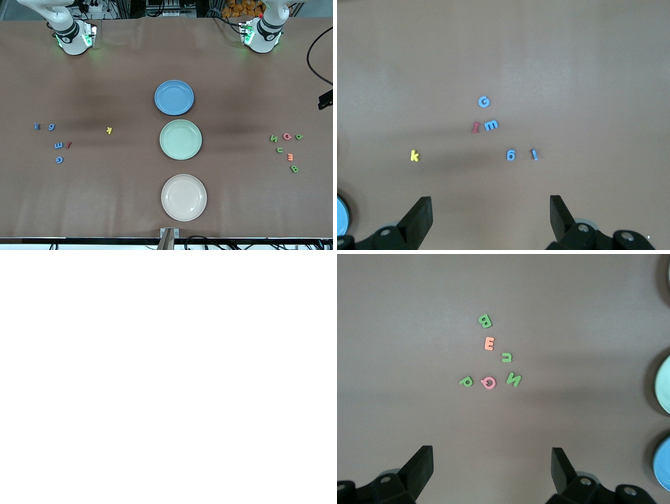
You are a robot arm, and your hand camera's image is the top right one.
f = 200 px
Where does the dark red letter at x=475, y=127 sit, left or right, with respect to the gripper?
left
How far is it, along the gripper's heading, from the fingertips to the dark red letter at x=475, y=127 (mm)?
441 mm
